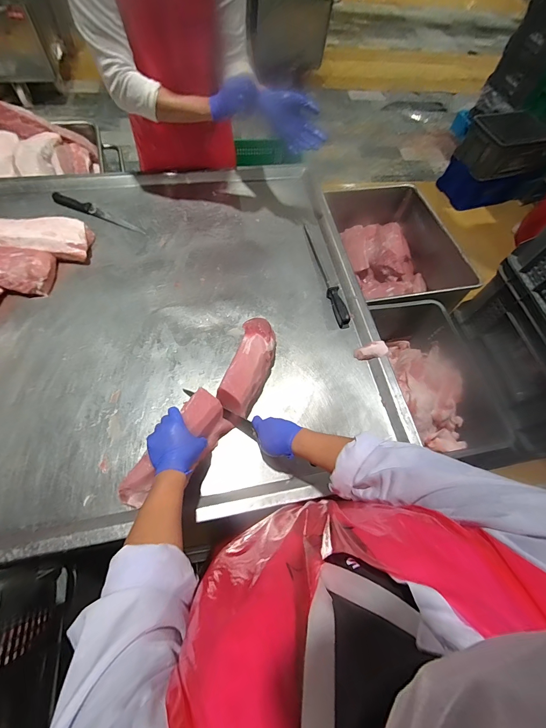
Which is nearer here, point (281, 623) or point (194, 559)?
point (281, 623)

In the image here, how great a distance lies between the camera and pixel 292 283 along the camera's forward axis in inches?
39.08

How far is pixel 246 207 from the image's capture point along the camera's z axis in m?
1.12

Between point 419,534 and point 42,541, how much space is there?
2.209ft

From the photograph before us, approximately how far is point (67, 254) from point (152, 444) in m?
0.66

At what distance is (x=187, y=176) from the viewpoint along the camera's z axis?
3.684 ft

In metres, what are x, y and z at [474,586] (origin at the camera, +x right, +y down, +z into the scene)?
(0.139, 0.153, 0.218)

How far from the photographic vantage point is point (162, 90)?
83.7 centimetres

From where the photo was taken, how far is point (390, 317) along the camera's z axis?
1.25 m

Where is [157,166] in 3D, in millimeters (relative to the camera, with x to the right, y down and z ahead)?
(-402, -684, 1102)

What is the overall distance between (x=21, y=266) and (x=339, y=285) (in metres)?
0.89

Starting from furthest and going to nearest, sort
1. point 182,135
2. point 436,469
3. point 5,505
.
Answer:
1. point 182,135
2. point 5,505
3. point 436,469

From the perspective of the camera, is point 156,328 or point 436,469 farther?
point 156,328

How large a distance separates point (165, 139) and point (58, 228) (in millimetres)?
458

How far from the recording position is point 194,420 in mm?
654

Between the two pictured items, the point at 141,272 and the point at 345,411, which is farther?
the point at 141,272

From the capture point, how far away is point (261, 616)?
0.27 meters

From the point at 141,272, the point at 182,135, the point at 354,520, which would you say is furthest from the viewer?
the point at 182,135

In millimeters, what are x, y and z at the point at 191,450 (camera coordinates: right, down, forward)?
(-159, 168, 617)

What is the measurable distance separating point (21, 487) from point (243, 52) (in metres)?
1.23

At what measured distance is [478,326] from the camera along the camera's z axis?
3.261 feet

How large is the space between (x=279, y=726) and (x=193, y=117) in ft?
3.78

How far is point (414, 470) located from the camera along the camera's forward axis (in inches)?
16.42
